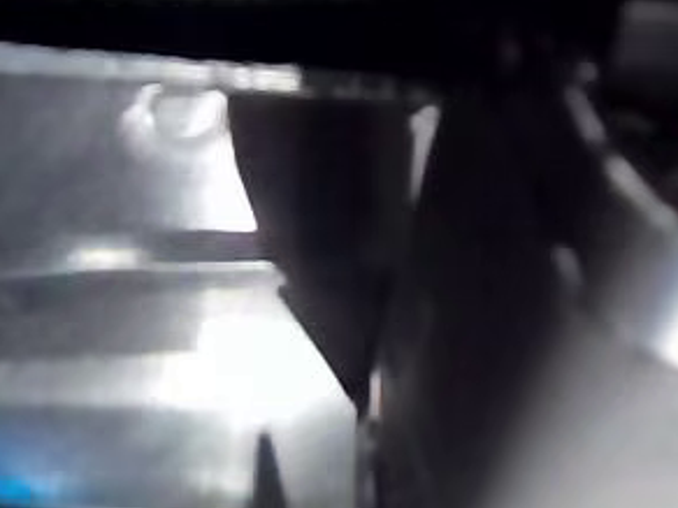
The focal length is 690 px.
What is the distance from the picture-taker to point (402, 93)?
0.267 ft

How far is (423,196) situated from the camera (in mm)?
71

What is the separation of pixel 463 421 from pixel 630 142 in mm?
28

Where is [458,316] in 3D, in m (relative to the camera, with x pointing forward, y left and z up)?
(0.063, -0.010, -0.005)

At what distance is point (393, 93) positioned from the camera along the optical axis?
0.263 ft

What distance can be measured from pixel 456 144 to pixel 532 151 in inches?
0.46

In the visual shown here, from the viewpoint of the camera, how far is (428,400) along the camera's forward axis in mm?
68

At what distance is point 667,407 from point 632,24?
0.026 metres

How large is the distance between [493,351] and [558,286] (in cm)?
1.0

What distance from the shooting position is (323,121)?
0.403 feet

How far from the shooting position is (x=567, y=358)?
5.1 centimetres

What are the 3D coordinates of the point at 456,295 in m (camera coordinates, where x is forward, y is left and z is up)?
(0.063, -0.010, -0.004)

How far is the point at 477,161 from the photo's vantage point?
0.059m

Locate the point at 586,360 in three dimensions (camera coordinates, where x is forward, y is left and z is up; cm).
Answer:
(5.0, -1.7, -0.7)

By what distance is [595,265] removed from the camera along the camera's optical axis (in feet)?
0.158

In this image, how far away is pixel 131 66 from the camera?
7.9 centimetres
